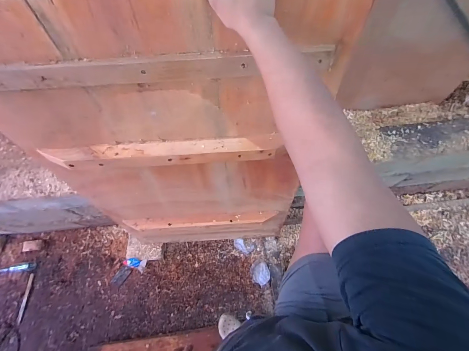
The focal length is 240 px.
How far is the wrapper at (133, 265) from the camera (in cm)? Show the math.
Edges: (123, 261), (143, 270)
Real size ≈ 13.2 cm
Apparent size = √((143 - 123)² + (270 - 261)²) = 22 px
Distance = focal length · real size / apparent size = 240 · 13.2 / 22 = 144.0 cm
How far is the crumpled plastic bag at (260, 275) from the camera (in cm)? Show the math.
Edges: (260, 261), (261, 286)
Real size ≈ 14.4 cm
Apparent size = √((261 - 260)² + (286 - 261)²) = 25 px
Distance = focal length · real size / apparent size = 240 · 14.4 / 25 = 138.2 cm
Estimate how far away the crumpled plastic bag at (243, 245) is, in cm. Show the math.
Edges: (233, 240), (254, 250)
Real size ≈ 13.7 cm
Apparent size = √((254 - 233)² + (250 - 240)²) = 23 px
Distance = focal length · real size / apparent size = 240 · 13.7 / 23 = 143.0 cm
